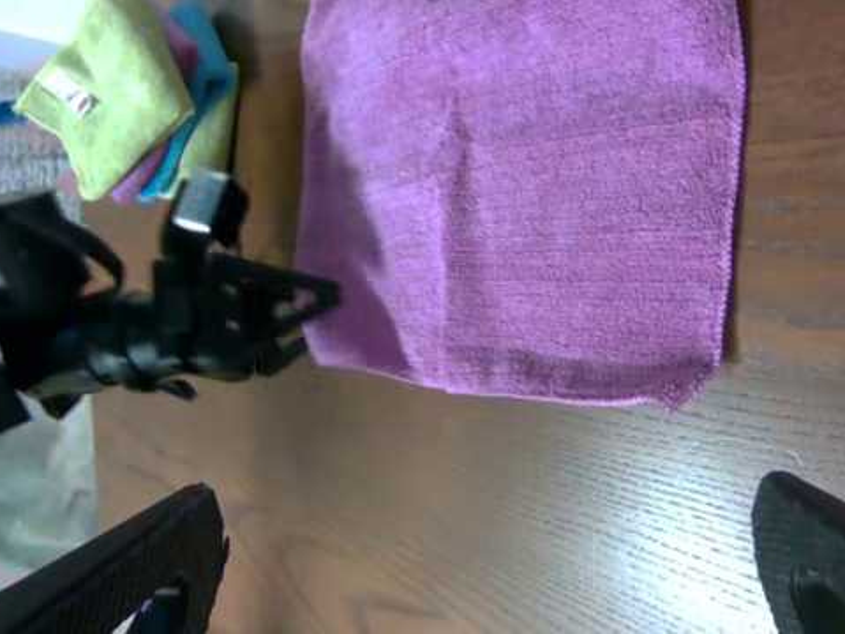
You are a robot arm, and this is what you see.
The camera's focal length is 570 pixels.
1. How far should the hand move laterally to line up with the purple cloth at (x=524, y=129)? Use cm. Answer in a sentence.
The lateral offset of the purple cloth at (x=524, y=129) from the gripper fingertips is 2.4cm right.
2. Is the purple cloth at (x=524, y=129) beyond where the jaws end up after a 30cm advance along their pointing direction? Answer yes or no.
No
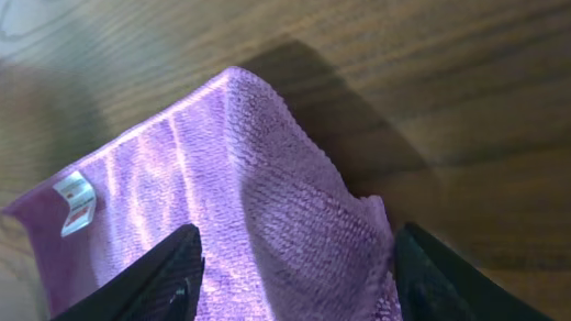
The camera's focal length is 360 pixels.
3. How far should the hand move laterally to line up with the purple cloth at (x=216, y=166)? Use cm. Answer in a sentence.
The lateral offset of the purple cloth at (x=216, y=166) from the gripper fingertips is 3.2cm left.
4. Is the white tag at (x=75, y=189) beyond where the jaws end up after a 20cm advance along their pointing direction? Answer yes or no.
No
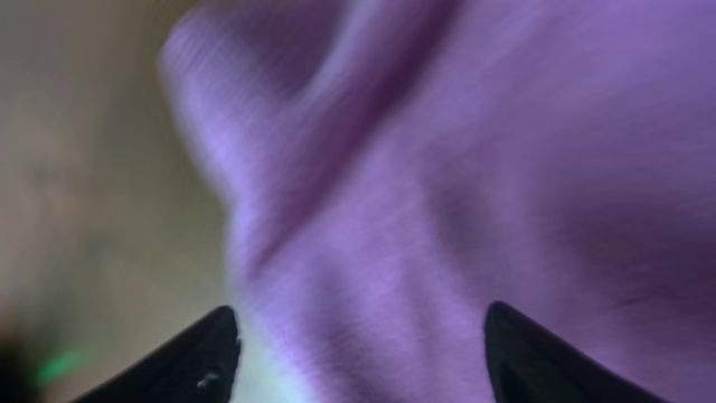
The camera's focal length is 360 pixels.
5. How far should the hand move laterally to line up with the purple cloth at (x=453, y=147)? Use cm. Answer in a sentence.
The lateral offset of the purple cloth at (x=453, y=147) from the gripper fingertips is 3.9cm right.
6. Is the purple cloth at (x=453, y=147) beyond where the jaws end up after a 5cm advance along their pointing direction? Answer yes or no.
Yes
